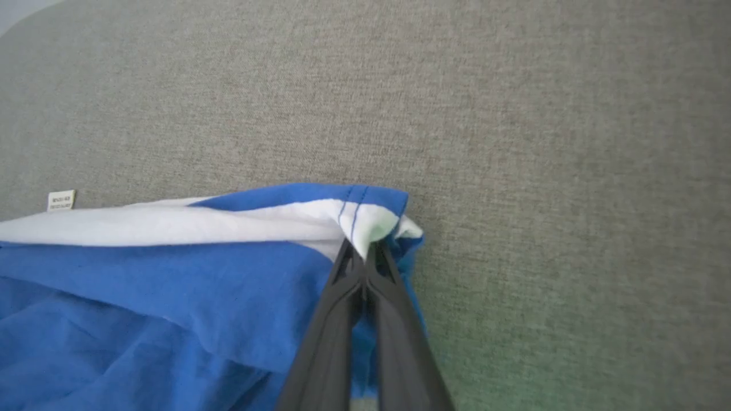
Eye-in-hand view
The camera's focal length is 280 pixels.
How far is point (x=467, y=346) from where the picture was taken?
Answer: 9.6 cm
How far is point (x=179, y=45) from where the picture was taken?
Answer: 18.6 cm
How far is point (x=95, y=169) from where the picture was taken?
Answer: 17.1 cm
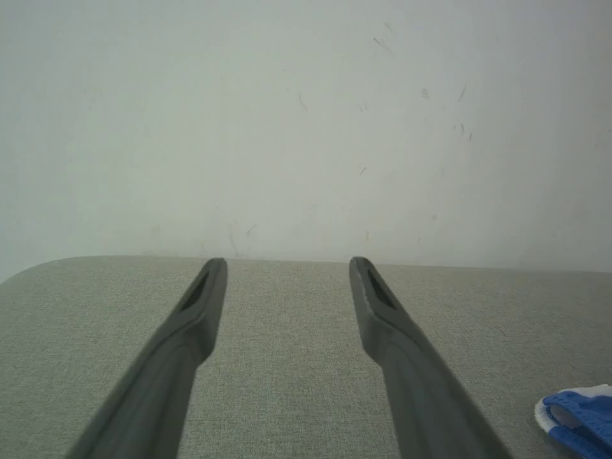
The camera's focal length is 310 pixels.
How far is point (x=463, y=317) from where the picture was taken?
Answer: 35.9 cm
How far is point (x=185, y=153) from where the picture was taken?
Answer: 53.8 cm
How far is point (x=19, y=27) from where the picture was taken?
Answer: 44.5 cm
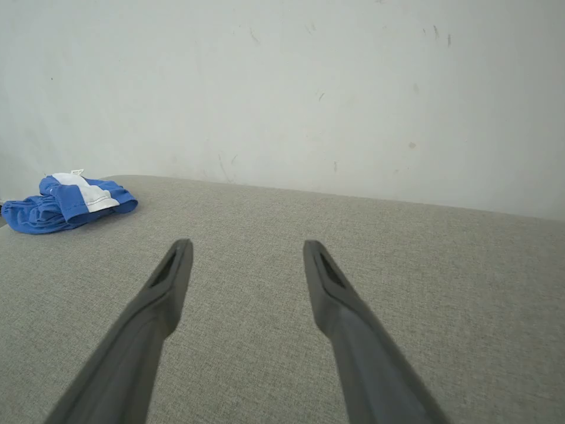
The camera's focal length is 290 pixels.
How far is point (x=159, y=324) from where the picture was taken?
Answer: 7.5 cm
How far is point (x=396, y=20) from where the picture was taken?
Answer: 42.2 cm
How far is point (x=369, y=45) from where the picture was taken?
Answer: 44.9 cm
